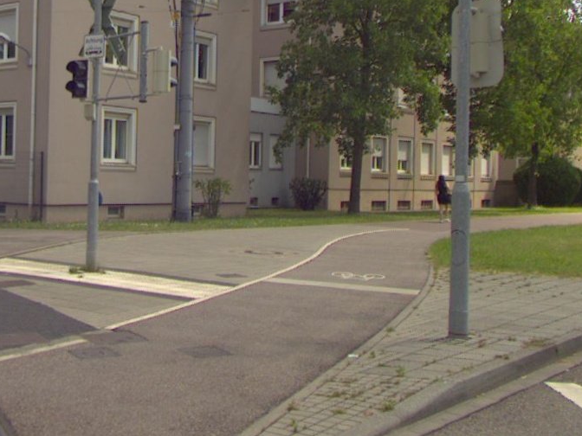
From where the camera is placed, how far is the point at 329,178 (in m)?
43.4

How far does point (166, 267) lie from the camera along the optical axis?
12671 mm

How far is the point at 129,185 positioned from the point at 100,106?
2.86 metres

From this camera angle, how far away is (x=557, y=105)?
161 feet

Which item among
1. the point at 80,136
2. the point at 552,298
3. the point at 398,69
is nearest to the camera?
the point at 552,298

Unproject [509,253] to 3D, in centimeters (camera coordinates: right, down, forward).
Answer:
(381, 59, 1714)

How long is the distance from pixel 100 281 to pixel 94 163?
53.3 feet

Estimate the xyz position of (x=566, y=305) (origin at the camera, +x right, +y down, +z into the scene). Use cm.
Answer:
(293, 91, 1062)

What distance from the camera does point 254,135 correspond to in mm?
40784

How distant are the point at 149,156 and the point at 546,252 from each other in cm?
1480

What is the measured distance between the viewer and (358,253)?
54.7 feet

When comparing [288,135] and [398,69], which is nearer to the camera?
[398,69]

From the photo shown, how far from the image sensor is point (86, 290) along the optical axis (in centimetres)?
1012

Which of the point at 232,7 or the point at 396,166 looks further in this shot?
the point at 396,166

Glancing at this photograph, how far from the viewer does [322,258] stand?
50.4 ft

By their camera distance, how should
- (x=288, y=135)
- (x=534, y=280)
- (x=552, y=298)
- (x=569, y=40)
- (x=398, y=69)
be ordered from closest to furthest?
(x=552, y=298)
(x=534, y=280)
(x=398, y=69)
(x=288, y=135)
(x=569, y=40)

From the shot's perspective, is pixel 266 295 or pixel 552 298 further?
pixel 552 298

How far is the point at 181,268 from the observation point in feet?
41.8

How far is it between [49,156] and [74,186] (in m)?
1.37

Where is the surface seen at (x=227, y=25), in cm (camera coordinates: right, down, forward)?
(-236, -698, 3257)

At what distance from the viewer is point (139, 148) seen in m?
28.4

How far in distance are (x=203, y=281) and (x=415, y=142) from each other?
137ft

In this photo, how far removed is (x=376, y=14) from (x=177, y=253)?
18.3 meters
